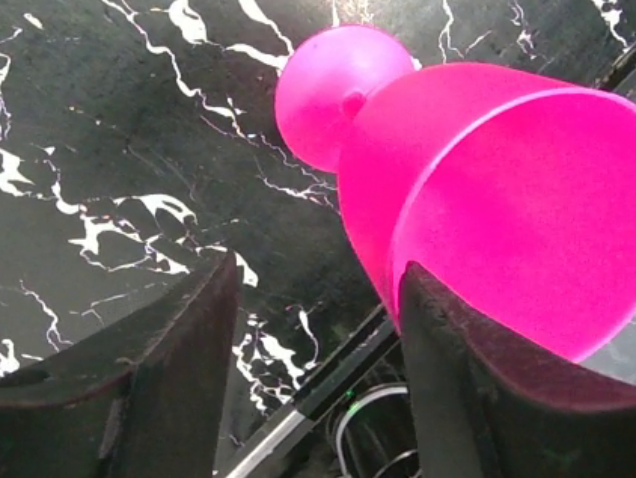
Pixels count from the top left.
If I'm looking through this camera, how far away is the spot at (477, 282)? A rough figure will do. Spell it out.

Twenty centimetres

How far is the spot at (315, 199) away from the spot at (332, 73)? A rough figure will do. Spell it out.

Seven centimetres

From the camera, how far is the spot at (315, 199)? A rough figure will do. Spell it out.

Thirty-one centimetres

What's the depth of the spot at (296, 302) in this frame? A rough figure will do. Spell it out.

Thirty-three centimetres

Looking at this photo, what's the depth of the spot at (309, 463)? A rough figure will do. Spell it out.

Thirty-nine centimetres

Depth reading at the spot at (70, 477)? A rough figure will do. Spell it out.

Six centimetres

